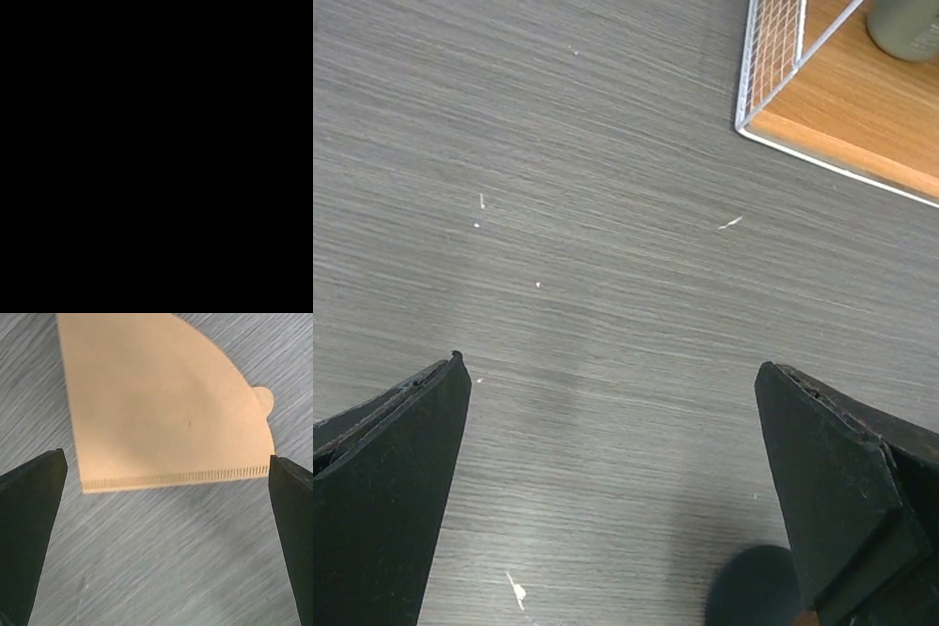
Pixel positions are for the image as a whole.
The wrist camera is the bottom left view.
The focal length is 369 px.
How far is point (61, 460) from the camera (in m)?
0.155
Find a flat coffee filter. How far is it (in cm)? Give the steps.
Pixel: (152, 412)
Opposite edges: (67, 389), (240, 373)
Apparent span = √((240 − 67)² + (389 − 373)²) = 174 px
Real span ≈ 9.4 cm
Depth = focal length × real span / apparent span = 369 × 9.4 / 174 = 19.9 cm
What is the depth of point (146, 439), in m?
0.210
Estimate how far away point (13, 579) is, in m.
0.104
